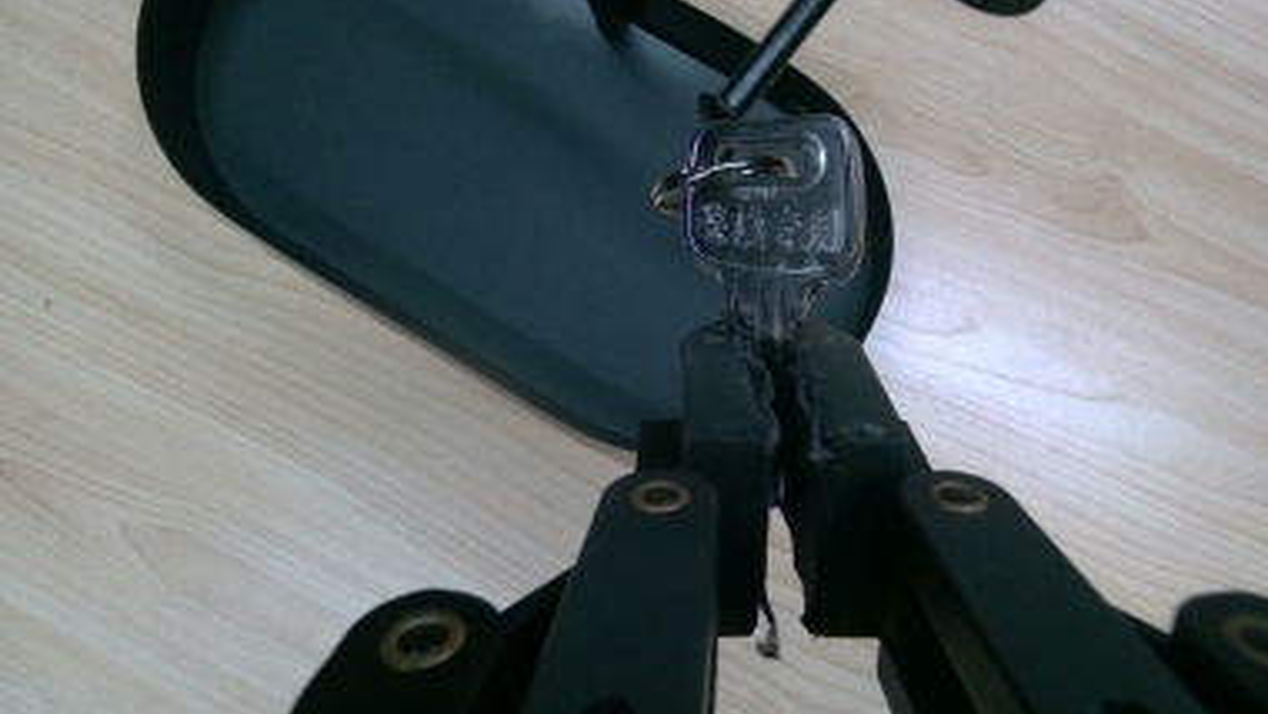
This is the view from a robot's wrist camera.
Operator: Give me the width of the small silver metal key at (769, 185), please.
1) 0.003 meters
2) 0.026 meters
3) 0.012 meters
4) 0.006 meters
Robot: 2
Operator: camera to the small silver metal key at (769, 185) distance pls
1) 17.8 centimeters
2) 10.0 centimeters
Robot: 2
